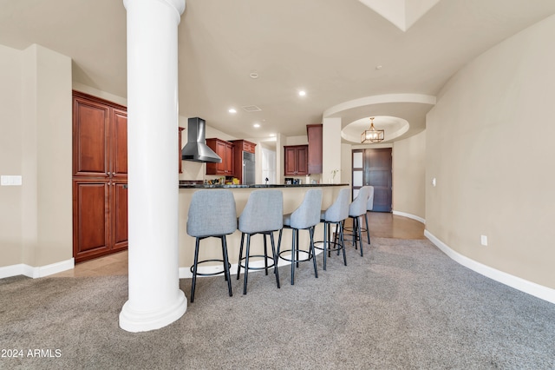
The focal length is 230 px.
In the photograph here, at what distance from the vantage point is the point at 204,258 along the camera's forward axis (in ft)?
8.52

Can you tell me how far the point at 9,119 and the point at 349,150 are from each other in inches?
314

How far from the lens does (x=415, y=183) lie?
6742 mm

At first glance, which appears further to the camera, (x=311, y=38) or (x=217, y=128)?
(x=217, y=128)

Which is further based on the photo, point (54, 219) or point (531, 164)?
point (54, 219)

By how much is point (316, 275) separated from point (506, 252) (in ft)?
6.75

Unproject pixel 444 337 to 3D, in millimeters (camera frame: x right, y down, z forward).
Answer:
(1136, 1035, 1572)

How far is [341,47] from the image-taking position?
8.82 ft

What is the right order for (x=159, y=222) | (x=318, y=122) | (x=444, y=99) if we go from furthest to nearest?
(x=318, y=122)
(x=444, y=99)
(x=159, y=222)

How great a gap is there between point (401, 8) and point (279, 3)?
4.15 ft

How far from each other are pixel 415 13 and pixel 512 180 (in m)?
1.99

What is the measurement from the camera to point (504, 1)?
2002 mm

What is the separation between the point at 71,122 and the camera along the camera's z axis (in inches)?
114

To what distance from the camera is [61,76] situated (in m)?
2.79

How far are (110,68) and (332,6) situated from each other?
288cm

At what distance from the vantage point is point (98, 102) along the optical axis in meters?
3.24

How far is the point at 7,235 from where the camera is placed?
264cm

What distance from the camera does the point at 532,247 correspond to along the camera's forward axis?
7.45 feet

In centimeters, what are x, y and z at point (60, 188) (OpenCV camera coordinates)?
(-263, 4, 279)

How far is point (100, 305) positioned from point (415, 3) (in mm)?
4000

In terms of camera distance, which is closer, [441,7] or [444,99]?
[441,7]

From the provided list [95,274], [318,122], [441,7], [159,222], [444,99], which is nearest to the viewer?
[159,222]

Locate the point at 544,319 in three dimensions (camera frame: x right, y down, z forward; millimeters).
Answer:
(2083, 1047, 1806)
